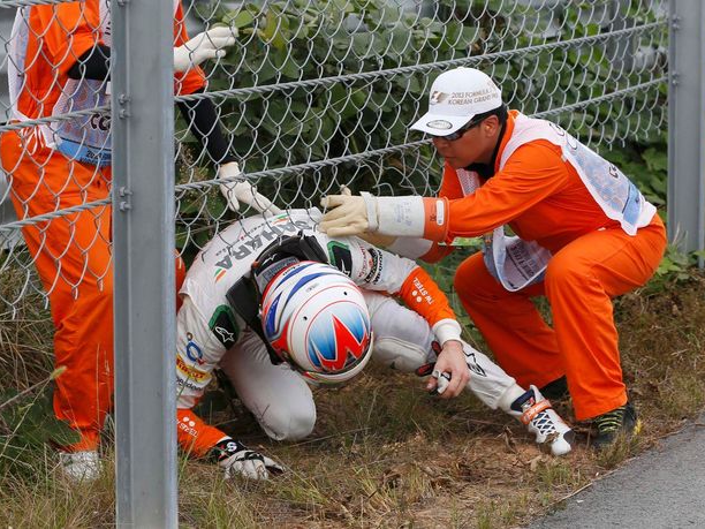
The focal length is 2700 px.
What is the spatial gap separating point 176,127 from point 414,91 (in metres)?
1.34

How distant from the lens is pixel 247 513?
7890 millimetres

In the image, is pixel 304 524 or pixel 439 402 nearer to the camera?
pixel 304 524

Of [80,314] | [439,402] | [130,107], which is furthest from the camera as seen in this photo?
[439,402]

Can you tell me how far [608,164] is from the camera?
9907mm

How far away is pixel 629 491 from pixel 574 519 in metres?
0.49

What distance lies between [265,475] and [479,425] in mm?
1452

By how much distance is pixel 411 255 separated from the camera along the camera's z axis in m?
9.88

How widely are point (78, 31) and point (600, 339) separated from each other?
227 centimetres

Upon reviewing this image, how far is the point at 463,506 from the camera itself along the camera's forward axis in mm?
8485

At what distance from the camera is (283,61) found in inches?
404

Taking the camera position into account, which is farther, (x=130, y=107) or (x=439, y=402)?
(x=439, y=402)

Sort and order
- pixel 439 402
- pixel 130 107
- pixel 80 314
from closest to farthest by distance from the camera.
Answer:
pixel 130 107
pixel 80 314
pixel 439 402

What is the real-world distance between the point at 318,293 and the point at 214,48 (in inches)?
32.2

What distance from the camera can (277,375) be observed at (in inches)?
378

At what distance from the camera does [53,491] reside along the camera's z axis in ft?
25.6

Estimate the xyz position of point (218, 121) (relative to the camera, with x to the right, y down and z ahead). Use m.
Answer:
(-0.46, -0.49, 9.19)

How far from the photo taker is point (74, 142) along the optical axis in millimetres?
8609

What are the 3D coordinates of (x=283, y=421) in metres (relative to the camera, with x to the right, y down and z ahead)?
(-0.24, 0.54, 9.39)

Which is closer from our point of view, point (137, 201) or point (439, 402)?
point (137, 201)

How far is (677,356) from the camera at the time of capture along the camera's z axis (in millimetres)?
11126

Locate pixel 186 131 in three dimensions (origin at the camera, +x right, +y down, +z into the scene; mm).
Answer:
(-572, -455, 9289)

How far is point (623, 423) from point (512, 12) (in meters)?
2.93
